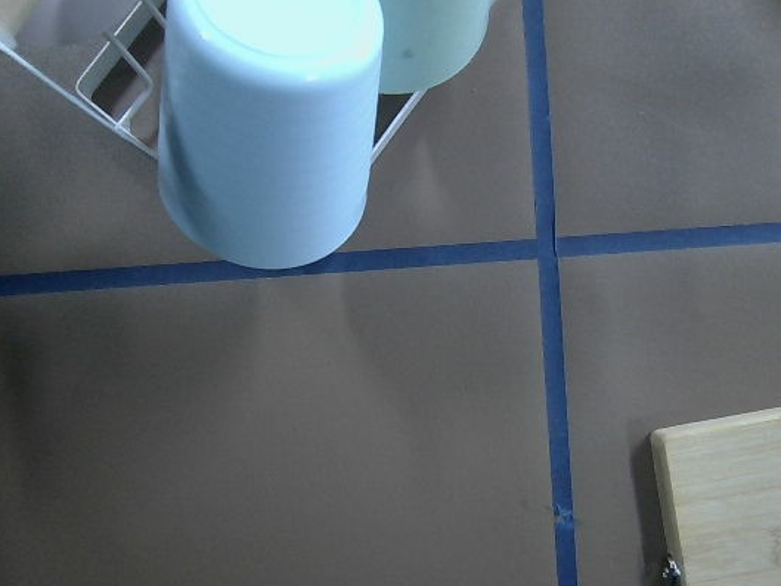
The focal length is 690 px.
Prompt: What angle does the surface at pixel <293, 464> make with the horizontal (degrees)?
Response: Approx. 0 deg.

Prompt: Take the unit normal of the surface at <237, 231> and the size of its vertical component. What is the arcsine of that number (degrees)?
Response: Approx. 34 deg.

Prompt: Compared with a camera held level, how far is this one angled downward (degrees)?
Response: Approx. 86 deg.

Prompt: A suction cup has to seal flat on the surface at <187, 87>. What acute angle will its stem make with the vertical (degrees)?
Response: Approx. 58 deg.

